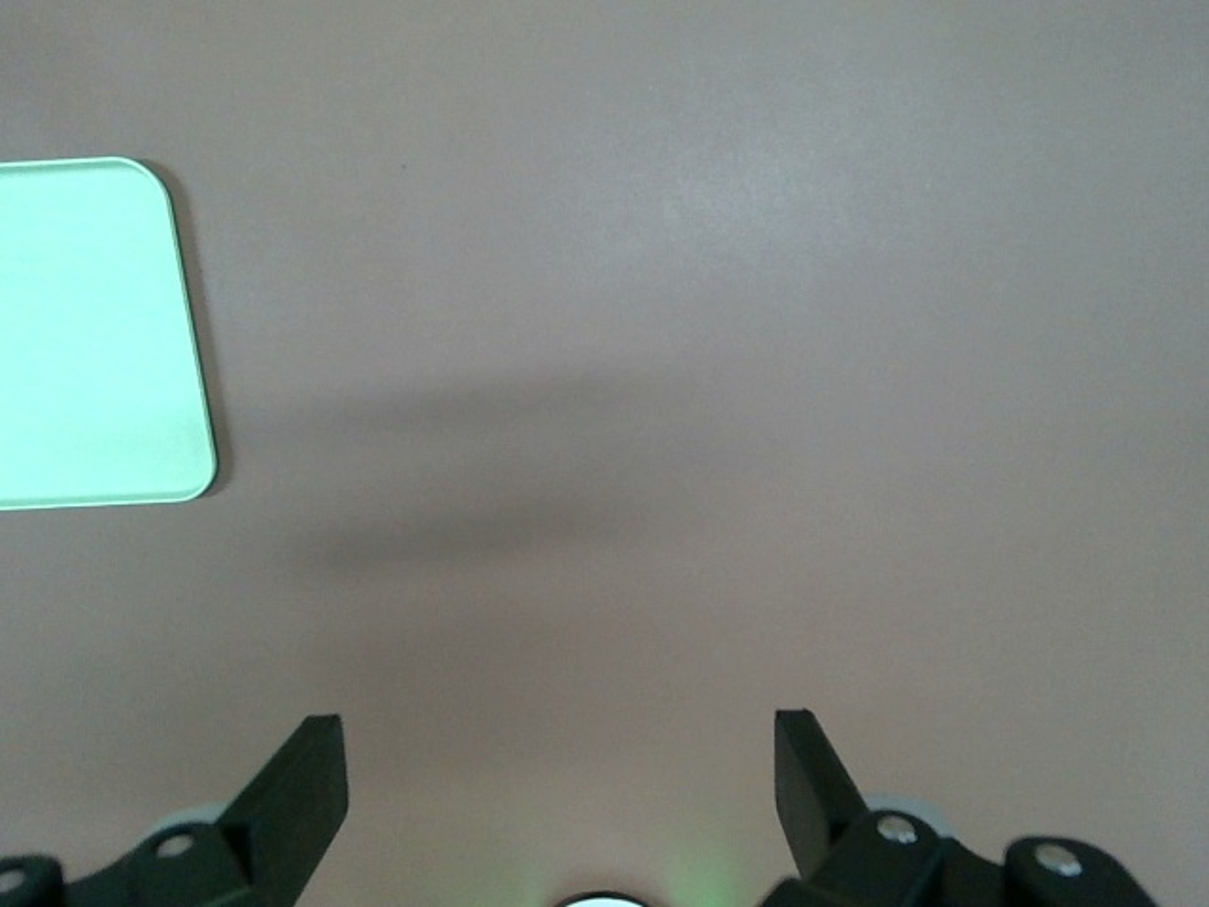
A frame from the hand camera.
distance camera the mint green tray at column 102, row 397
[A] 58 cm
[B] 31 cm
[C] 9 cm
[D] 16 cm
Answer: A
